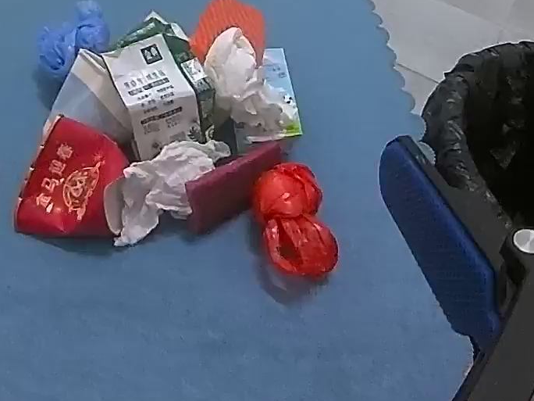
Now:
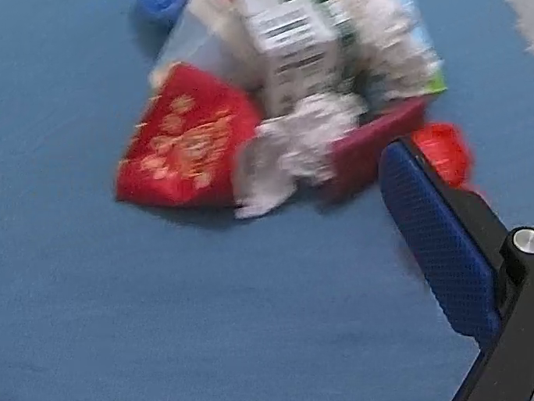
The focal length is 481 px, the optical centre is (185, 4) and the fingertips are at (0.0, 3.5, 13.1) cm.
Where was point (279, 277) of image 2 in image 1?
[149, 295]
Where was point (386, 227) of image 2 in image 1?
[247, 253]
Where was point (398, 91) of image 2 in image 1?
[256, 136]
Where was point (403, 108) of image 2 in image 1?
[256, 151]
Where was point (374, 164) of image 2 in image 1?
[236, 199]
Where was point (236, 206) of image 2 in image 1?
[113, 236]
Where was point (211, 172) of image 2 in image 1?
[85, 208]
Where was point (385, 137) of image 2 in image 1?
[237, 177]
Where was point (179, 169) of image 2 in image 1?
[63, 205]
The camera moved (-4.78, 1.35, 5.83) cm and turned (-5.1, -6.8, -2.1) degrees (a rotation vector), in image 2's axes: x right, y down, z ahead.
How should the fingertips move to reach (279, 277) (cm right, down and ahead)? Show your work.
In image 1: (149, 295)
Lens distortion: too large to triangulate
Estimated depth ≈ 22.6 cm
Right of the camera ≈ 5.1 cm
Down from the camera ≈ 14.8 cm
From the fingertips = (right, down, depth) - fingertips = (5.1, 14.8, 22.6) - (0.0, 3.5, 13.1) = (5.1, 11.3, 9.5) cm
Between the fingers? no
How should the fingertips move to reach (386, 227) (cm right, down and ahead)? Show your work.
In image 1: (247, 253)
Lens distortion: too large to triangulate
Estimated depth ≈ 24.3 cm
Right of the camera ≈ 11.8 cm
Down from the camera ≈ 13.1 cm
From the fingertips = (right, down, depth) - fingertips = (11.8, 13.1, 24.3) - (0.0, 3.5, 13.1) = (11.8, 9.6, 11.2) cm
Between the fingers? no
